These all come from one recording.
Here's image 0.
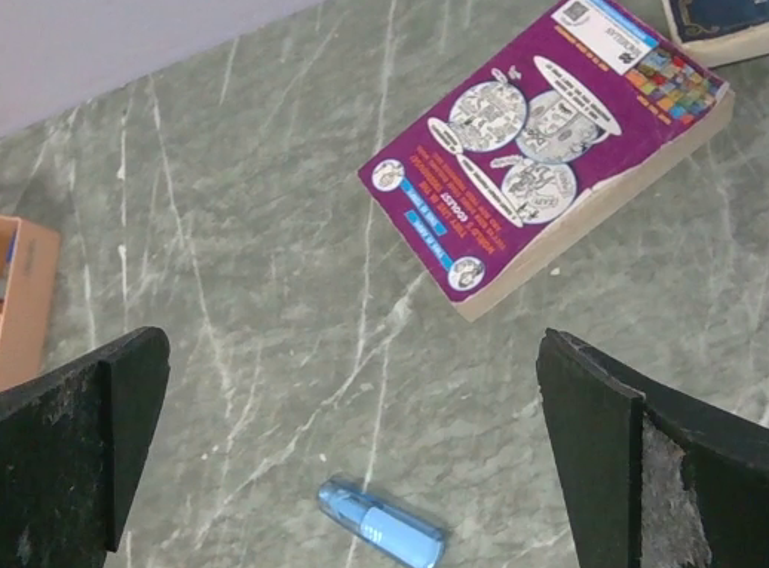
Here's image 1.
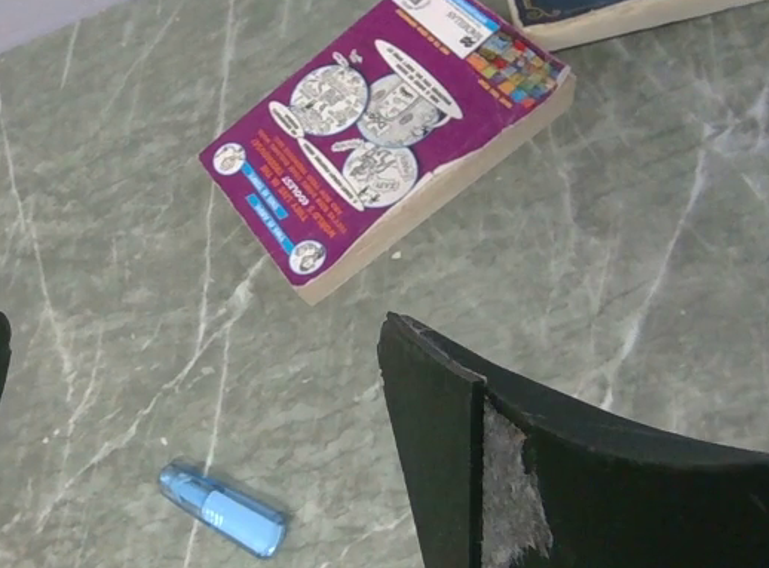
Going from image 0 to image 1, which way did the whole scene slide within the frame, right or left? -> left
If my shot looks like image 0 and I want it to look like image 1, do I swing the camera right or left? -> right
